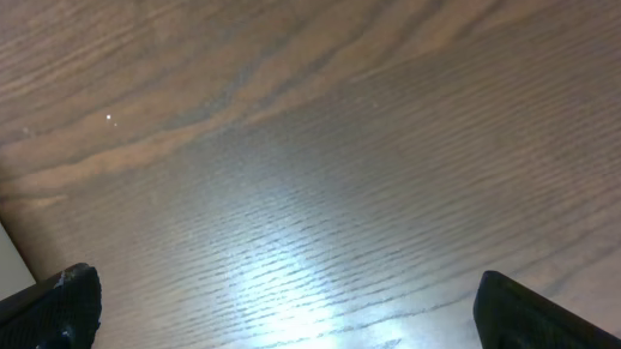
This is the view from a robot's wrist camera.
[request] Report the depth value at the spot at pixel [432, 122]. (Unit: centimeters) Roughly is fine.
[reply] 25 cm.
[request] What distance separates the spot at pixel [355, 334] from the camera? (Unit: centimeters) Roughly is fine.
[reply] Its depth is about 29 cm.
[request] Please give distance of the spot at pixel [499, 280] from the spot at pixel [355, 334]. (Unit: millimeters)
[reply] It comes to 217 mm.
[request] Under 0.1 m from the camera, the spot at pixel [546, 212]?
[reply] No
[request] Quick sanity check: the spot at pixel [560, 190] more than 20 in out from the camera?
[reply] No
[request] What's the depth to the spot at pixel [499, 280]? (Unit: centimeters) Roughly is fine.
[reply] Its depth is about 9 cm.
